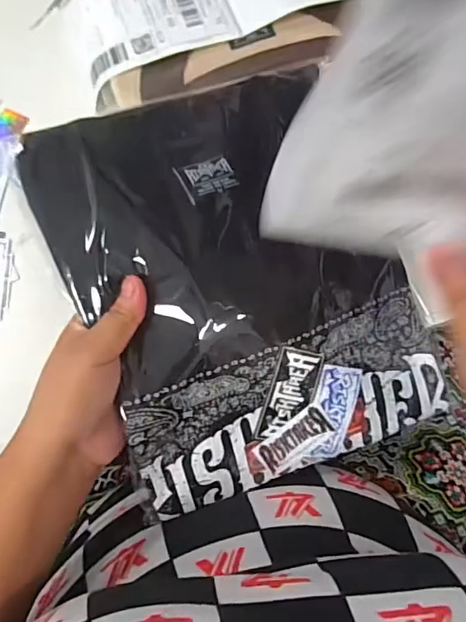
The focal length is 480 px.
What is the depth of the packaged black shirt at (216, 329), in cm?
31.4
